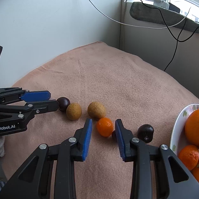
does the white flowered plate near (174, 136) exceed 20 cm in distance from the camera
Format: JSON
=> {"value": false}
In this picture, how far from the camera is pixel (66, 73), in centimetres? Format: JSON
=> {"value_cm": 22.9}
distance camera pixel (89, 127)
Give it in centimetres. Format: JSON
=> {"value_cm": 9.9}
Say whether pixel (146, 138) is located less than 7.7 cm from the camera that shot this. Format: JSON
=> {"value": false}
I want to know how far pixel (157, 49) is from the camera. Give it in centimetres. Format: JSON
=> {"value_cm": 30.1}
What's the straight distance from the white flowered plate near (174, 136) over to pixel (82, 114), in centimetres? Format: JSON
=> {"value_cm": 14.7}
